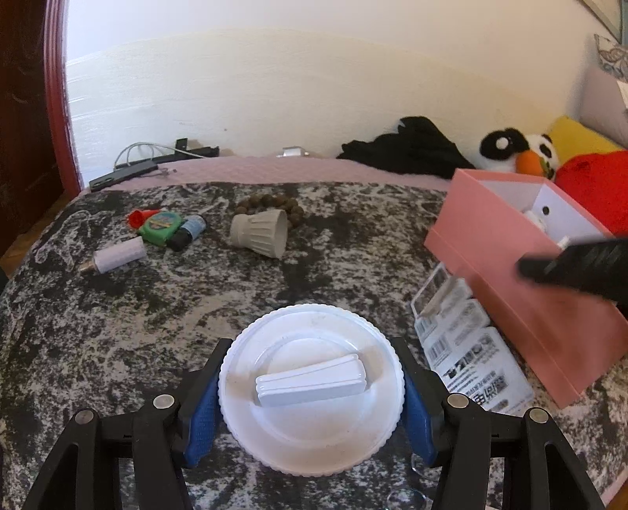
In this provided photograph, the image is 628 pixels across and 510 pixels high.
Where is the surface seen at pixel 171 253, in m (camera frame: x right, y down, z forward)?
(-0.180, -0.011, 0.326)

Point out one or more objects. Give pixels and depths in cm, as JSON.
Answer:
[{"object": "bulb", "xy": [118, 257], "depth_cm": 28.6}, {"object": "white lid", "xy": [312, 387], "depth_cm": 8.0}]

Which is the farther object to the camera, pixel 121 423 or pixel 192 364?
pixel 192 364

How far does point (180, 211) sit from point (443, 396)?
0.43 m

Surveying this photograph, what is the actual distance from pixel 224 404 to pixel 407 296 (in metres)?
0.27

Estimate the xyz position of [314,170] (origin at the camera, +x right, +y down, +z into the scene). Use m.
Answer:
(0.005, -0.190, 0.560)

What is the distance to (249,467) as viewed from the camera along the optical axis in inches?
6.23

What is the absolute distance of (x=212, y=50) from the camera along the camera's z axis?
1.599 feet

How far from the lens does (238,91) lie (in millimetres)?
567

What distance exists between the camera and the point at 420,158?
60.6 cm

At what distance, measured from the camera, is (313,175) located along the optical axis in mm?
542

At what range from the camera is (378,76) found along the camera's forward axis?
557 millimetres

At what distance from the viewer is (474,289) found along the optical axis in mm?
316

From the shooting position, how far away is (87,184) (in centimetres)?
65.8

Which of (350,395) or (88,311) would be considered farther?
(88,311)

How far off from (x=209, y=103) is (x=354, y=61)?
36.5cm

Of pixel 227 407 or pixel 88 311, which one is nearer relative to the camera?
pixel 227 407

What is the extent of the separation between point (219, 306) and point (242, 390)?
0.668 ft
